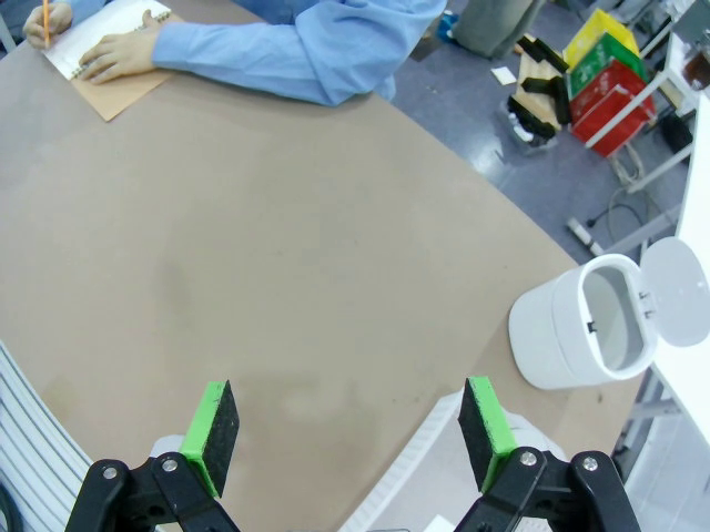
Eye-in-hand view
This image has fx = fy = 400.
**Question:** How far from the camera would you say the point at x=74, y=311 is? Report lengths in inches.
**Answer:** Somewhere near 14.9 inches.

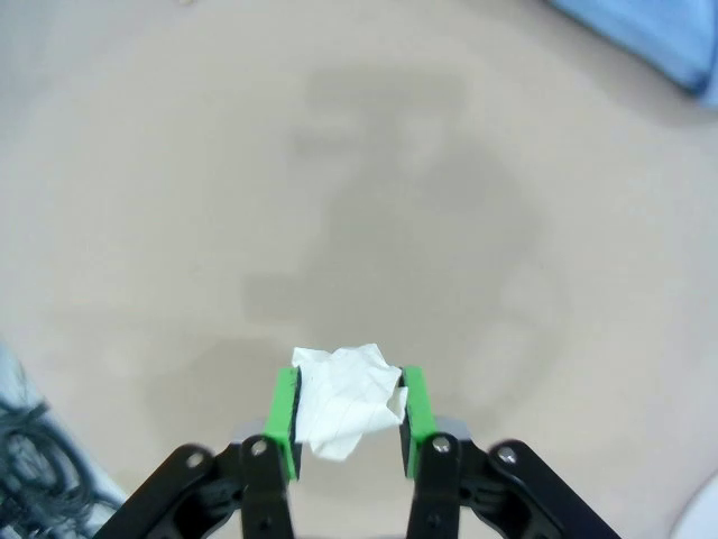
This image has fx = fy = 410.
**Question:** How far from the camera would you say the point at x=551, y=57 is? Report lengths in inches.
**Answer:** Somewhere near 7.1 inches.

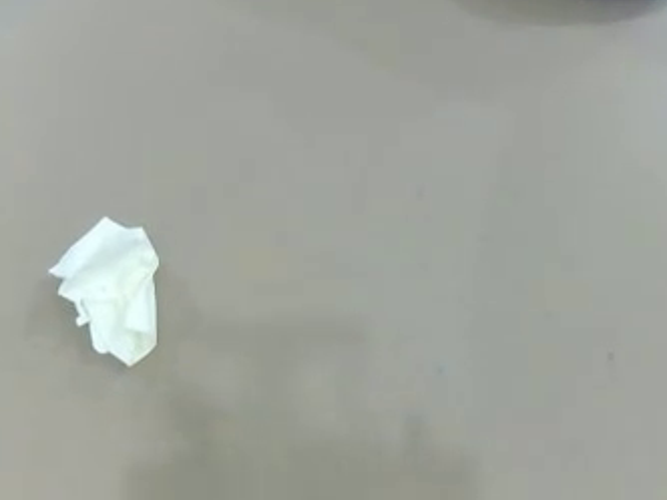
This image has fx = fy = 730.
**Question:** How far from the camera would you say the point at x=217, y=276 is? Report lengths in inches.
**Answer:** Somewhere near 13.5 inches.

